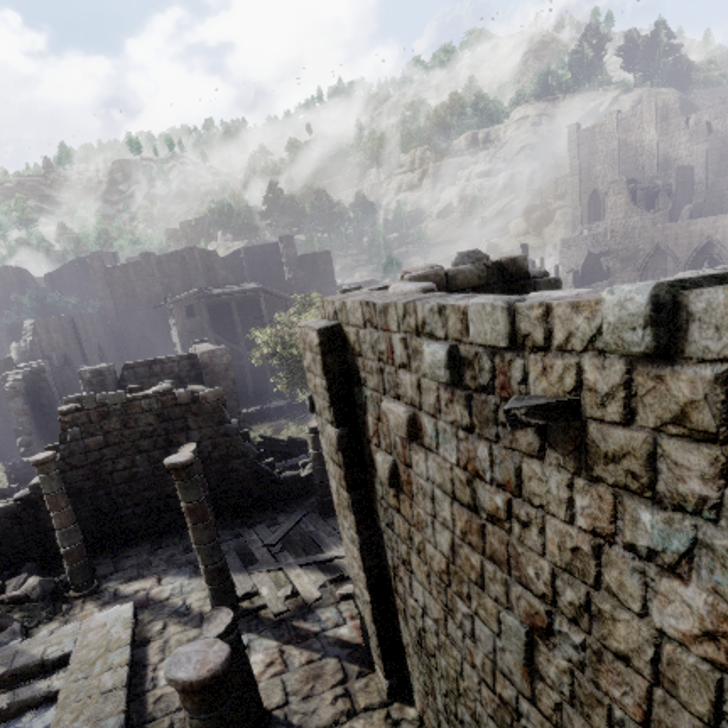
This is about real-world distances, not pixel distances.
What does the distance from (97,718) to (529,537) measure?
8.94 m

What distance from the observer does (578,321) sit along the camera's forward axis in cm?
343

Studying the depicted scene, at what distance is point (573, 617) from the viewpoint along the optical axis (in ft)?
12.8

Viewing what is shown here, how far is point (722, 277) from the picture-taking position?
2.89 meters

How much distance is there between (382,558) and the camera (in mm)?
8373

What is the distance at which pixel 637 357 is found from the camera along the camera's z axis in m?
3.02

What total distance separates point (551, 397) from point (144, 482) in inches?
620

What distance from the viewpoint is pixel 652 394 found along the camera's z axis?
116 inches

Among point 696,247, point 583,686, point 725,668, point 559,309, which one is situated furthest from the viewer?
point 696,247

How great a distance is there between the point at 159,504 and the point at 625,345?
1671 centimetres

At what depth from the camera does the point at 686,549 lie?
285cm

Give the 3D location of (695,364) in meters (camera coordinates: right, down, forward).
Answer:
(1.62, 0.02, 2.69)

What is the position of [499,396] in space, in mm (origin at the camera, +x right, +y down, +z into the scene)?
(1095, 284, 4410)

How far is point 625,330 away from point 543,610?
102 inches

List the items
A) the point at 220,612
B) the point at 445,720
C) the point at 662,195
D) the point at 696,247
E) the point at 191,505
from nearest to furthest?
the point at 445,720 → the point at 220,612 → the point at 191,505 → the point at 696,247 → the point at 662,195

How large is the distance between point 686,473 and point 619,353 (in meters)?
0.72

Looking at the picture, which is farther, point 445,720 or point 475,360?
point 445,720

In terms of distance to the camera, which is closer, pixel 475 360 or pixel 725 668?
pixel 725 668

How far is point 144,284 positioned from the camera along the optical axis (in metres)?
55.4

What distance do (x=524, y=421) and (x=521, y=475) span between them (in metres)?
0.82

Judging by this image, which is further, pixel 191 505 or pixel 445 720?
pixel 191 505

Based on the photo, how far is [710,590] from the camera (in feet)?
8.97

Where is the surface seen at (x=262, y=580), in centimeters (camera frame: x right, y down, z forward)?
(-254, 544, 1292)
